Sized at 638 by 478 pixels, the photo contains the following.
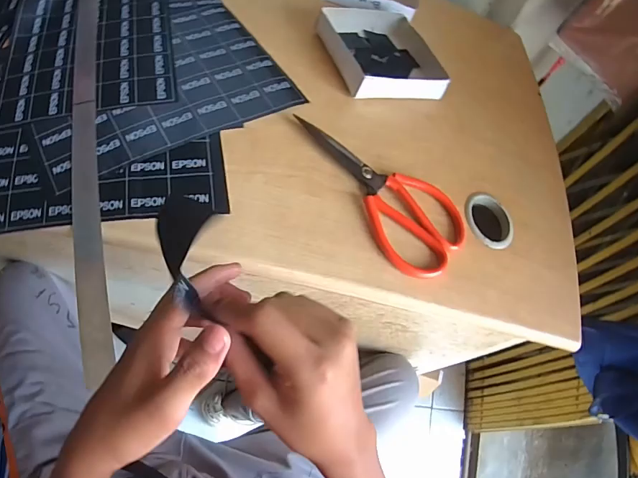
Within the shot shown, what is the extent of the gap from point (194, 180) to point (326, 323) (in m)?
0.223

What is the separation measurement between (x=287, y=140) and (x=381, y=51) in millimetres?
218

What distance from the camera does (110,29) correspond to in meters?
0.466

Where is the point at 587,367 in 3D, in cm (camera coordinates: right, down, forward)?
(50.0, 20.3, 67.3)

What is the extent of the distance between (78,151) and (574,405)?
983mm

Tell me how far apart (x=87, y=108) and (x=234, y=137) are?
0.162 metres

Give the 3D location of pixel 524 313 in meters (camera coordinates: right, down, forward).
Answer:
(0.231, 0.072, 0.448)

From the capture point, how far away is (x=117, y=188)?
38.1cm

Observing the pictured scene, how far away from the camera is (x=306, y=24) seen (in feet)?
1.759

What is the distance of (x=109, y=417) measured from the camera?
218mm

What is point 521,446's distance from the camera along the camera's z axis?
3.931 ft

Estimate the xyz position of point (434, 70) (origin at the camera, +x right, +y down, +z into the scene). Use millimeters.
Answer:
(166, -234, 568)

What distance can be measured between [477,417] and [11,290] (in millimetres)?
1161

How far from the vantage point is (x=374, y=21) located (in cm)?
55.7

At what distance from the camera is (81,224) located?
35.4cm

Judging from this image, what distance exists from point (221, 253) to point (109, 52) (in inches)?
11.56

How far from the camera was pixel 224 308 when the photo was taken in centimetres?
23.8

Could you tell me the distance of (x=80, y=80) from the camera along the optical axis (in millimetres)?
421
